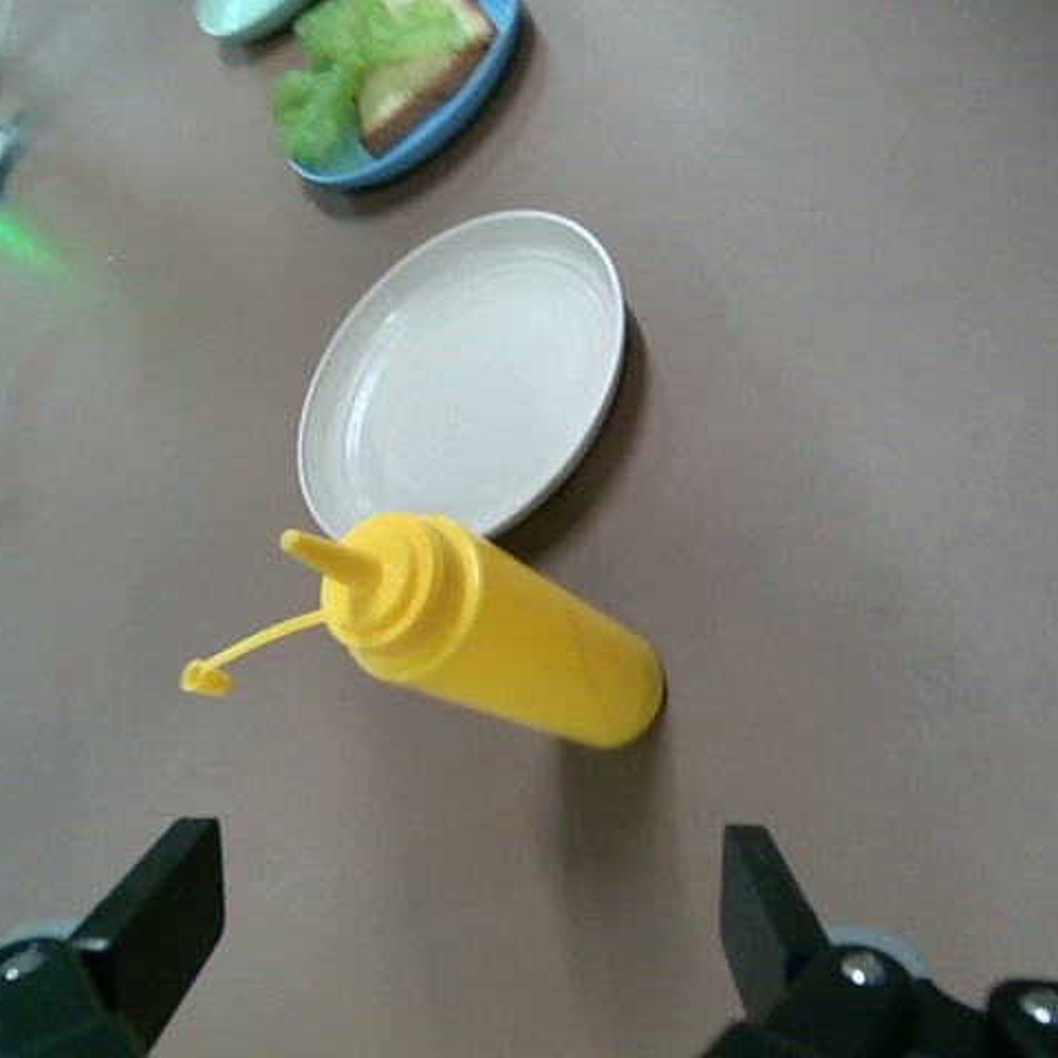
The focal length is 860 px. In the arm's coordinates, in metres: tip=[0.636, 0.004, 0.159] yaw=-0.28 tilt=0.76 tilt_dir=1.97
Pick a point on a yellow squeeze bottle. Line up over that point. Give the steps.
Yellow squeeze bottle: at (439, 616)
Spot straight below the gripper: (744, 882)
Offset right in the picture ≈ -0.027 m
Offset up in the picture ≈ 0.058 m
Picture right, in the arm's axes = (cos(yaw), sin(yaw)) = (cos(-0.28), sin(-0.28)) = (0.961, -0.276)
Picture up, in the arm's axes = (-sin(yaw), cos(yaw)) = (0.276, 0.961)
Move = offset right · picture right + offset up · picture up = -0.027 · (0.961, -0.276) + 0.058 · (0.276, 0.961) = (-0.010, 0.063) m
New position = tip + move = (0.636, 0.004) + (-0.010, 0.063) = (0.626, 0.067) m
Length of the move = √((-0.010)² + 0.063²) = 0.064 m
Lined up to begin with (within 0.02 m)? 0.064 ≥ 0.02, so no
